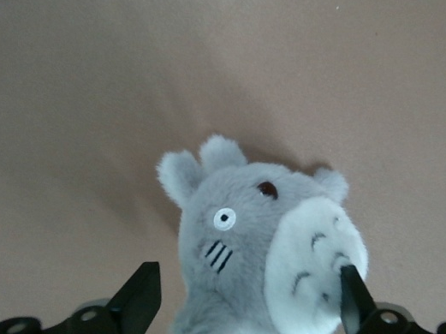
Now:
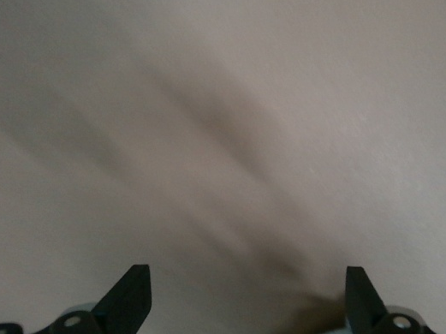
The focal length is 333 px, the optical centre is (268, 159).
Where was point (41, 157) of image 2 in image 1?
out of view
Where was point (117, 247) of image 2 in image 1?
[49, 46]
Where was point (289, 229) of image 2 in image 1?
[295, 84]
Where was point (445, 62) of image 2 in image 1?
out of view
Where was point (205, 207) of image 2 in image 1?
[191, 19]
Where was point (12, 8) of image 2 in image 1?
out of view
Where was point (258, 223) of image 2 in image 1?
[255, 63]
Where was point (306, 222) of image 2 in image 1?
[318, 80]
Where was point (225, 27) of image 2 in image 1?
out of view
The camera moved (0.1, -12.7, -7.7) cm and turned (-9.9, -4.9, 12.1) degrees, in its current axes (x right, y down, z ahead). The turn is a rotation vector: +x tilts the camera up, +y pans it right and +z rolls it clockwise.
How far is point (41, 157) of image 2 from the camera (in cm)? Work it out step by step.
Same point in image 1: out of view, so can't triangulate
Depth ≈ 21.9 cm
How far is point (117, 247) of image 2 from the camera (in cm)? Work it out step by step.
Same point in image 1: (49, 46)
Lens distortion: small
With the camera's turn undone = (49, 46) rotated by (9.9, 4.9, -12.1) degrees = (51, 34)
Shift in y = 34 - 247 = -213 px
Pixels from centre = 34 - 159 = -125 px
Depth = (focal length × move down - pixels from centre × move ahead) / shift = (333 × (-12.7) - (-125) × (-7.7)) / (-213) = (-4229.1 - 962.5) / (-213) = -5191.6 / (-213) = 24.4 cm
